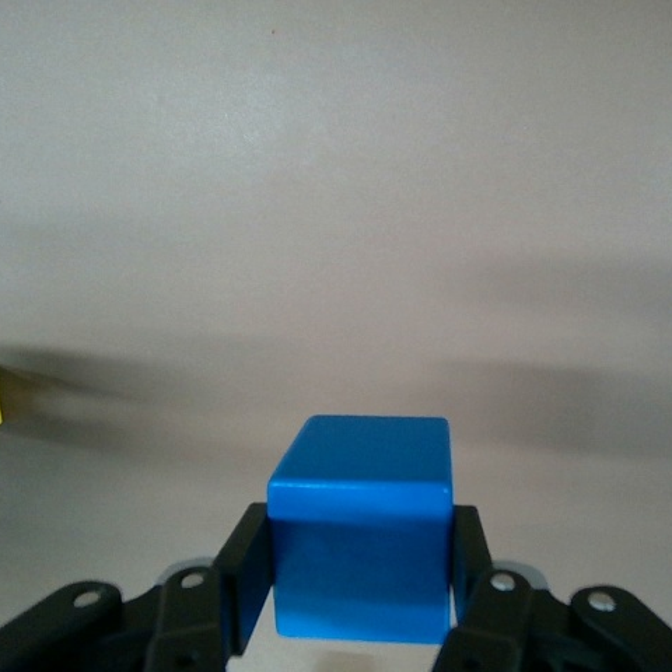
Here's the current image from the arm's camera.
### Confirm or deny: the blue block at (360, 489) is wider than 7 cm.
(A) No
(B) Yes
A

